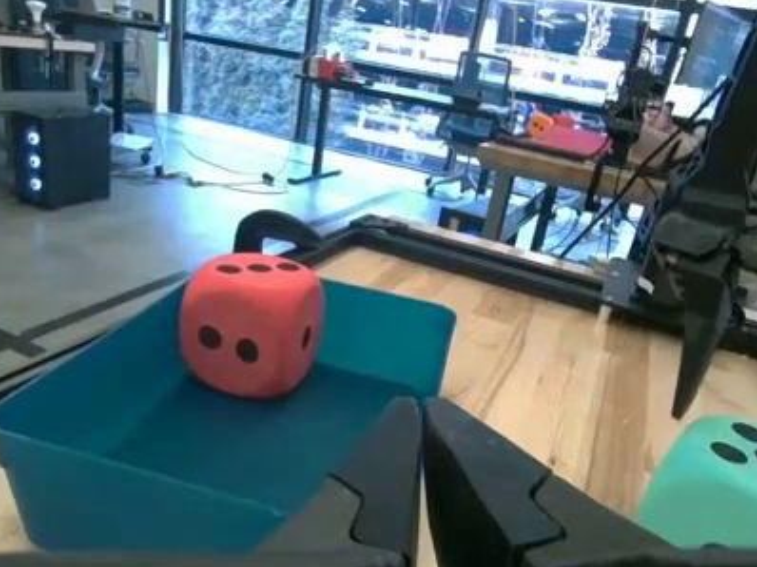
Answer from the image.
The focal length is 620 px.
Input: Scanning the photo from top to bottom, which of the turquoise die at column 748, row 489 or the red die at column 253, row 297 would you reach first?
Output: The red die
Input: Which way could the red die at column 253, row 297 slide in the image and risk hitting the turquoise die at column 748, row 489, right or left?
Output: Right
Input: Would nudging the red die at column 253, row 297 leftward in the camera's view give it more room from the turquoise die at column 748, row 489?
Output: Yes
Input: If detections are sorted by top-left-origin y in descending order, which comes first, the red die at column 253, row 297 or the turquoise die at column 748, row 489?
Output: The turquoise die
